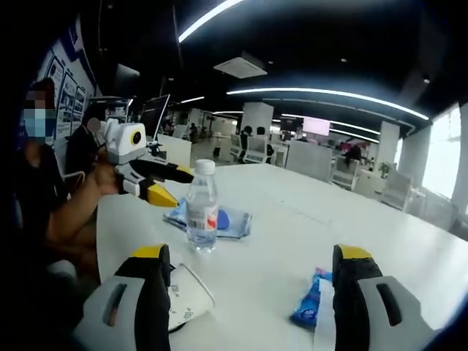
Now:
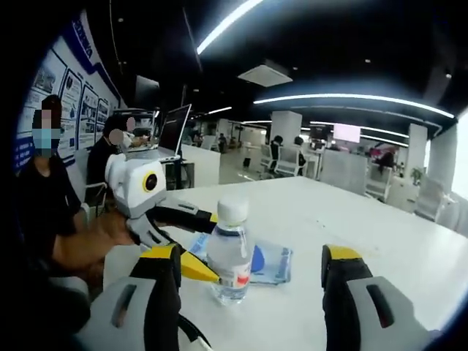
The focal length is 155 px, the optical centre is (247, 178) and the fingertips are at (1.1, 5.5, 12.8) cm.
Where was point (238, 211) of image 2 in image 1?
[206, 166]
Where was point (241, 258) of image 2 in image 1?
[209, 201]
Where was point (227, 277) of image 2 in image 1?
[199, 219]
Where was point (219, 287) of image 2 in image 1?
[193, 230]
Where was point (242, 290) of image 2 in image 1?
[212, 234]
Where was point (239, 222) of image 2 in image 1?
[207, 174]
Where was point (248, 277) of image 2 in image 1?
[215, 222]
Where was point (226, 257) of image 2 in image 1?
[196, 199]
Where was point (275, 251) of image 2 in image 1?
[238, 215]
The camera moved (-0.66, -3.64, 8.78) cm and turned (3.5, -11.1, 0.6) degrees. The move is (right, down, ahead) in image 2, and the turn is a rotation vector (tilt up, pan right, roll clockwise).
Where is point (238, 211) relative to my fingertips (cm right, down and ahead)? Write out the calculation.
Match in image 1: (206, 166)
Lens distortion: small
Corrected for the turn = (206, 166) rotated by (-3.5, 11.1, -0.6) degrees = (237, 176)
Disparity in y = 176 - 211 = -35 px
Pixels from centre = 176 - 178 = -2 px
Depth = (focal length × move down - pixels from centre × move ahead) / disparity = (155 × (-3.64) - (-2) × 8.78) / (-35) = (-564.2 - (-17.56)) / (-35) = -546.64 / (-35) = 15.6 cm
Right of the camera = (x - centre x) × depth / focal length = (238 - 247) × 15.6 / 155 = -0.9 cm
Down from the camera = (y - centre y) × depth / focal length = (211 - 178) × 15.6 / 155 = 3.3 cm
From the fingertips = (right, down, depth) - fingertips = (-0.9, 3.3, 15.6) - (1.1, 5.5, 12.8) = (-2.0, -2.2, 2.8) cm
Between the fingers? no
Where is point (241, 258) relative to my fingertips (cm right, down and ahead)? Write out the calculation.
Match in image 1: (209, 201)
Lens distortion: too large to triangulate
Estimated depth ≈ 15.1 cm
Right of the camera ≈ -0.6 cm
Down from the camera ≈ 8.6 cm
From the fingertips = (right, down, depth) - fingertips = (-0.6, 8.6, 15.1) - (1.1, 5.5, 12.8) = (-1.7, 3.1, 2.3) cm
Between the fingers? no
